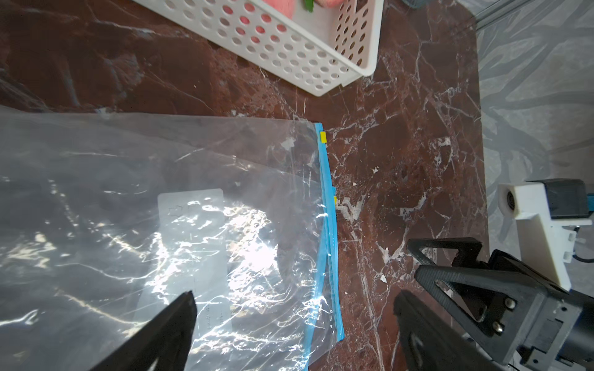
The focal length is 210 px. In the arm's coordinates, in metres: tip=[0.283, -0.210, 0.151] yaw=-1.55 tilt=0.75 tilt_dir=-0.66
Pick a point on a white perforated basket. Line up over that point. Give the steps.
White perforated basket: pixel (318, 49)
Where the gripper would land: (228, 247)
Offset right in the image ≈ 0.062 m
Offset up in the image ≈ 0.178 m
Image right, in the arm's axes = (cos(yaw), sin(yaw)) = (cos(-1.55), sin(-1.55)) = (0.021, -1.000)
Image up, in the arm's axes = (-sin(yaw), cos(yaw)) = (1.000, 0.021)
Move = offset right · image right + offset up · image up = 0.062 · (0.021, -1.000) + 0.178 · (1.000, 0.021) = (0.179, -0.058) m
New position = tip + move = (0.283, -0.210) + (0.179, -0.058) = (0.462, -0.268) m
Distance to move = √(0.179² + (-0.058)²) = 0.188 m
Lined up already (within 0.02 m)? 0.188 ≥ 0.02, so no
